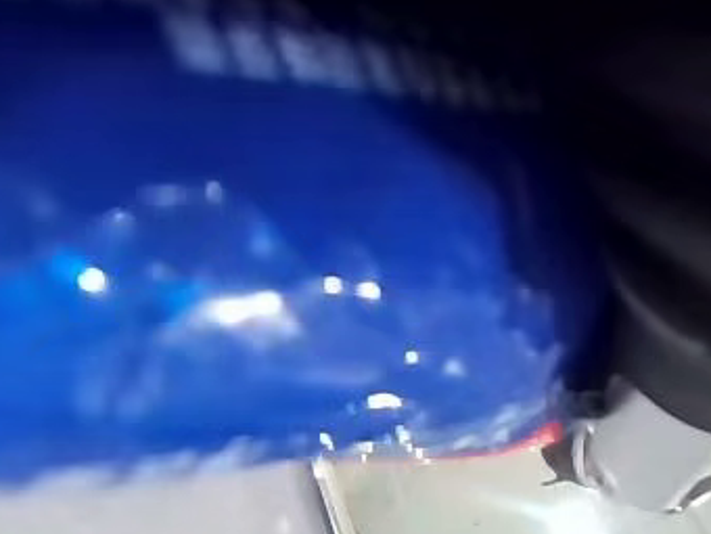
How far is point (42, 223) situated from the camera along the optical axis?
0.229 feet

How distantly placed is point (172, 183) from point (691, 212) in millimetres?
56

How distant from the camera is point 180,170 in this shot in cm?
7.4

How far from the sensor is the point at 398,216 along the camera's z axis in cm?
8.3

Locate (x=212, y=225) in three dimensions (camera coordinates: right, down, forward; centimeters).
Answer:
(-1.6, -0.4, 7.5)

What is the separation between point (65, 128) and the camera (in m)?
0.071

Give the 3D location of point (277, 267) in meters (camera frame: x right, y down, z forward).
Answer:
(-0.009, 0.000, 0.078)

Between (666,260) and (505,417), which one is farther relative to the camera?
(505,417)

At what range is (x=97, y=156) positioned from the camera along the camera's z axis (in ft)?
0.234

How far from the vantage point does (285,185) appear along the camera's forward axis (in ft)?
0.254

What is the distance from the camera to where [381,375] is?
3.44 inches

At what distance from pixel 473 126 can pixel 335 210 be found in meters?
0.020

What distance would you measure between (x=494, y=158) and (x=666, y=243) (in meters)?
0.024

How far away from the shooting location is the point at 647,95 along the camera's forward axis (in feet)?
0.215

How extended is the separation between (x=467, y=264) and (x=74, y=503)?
34.0 cm

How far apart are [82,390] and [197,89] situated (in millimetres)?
35

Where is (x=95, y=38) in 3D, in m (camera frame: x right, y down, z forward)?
(-0.025, -0.022, 0.072)

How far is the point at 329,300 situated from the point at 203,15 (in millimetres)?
33

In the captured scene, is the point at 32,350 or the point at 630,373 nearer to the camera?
the point at 32,350

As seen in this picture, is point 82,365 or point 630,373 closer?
point 82,365

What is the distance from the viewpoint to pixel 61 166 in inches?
2.78
